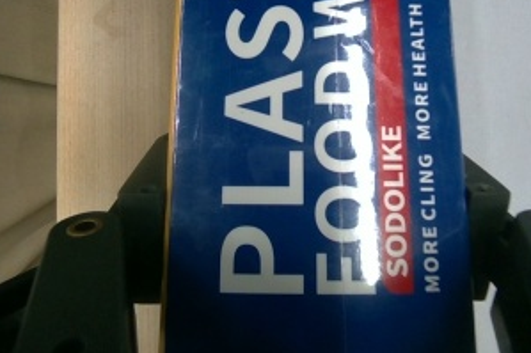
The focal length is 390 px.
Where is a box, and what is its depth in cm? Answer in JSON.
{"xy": [318, 233], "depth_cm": 7.0}
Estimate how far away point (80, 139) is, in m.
0.183
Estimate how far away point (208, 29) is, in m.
0.079
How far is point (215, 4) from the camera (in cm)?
7.9
